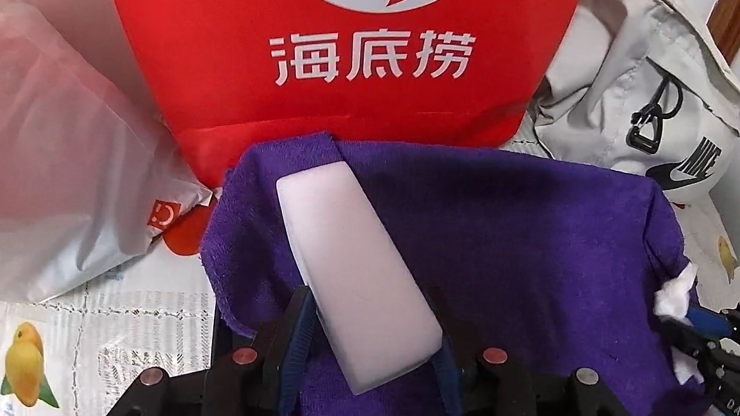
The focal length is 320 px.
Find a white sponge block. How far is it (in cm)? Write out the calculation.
Location: (382, 328)
Endpoints: (311, 290), (398, 251)
Size in pixels = √((398 − 311)² + (290 − 251)²) = 95 px
Physical size ≈ 3.0 cm
Depth = focal length × physical size ÷ size in pixels = 320 × 3.0 ÷ 95 = 10.1 cm
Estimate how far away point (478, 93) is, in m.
0.165
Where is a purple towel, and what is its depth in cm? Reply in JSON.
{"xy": [555, 257], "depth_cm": 18.7}
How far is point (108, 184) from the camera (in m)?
0.129
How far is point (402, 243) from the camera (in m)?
0.181
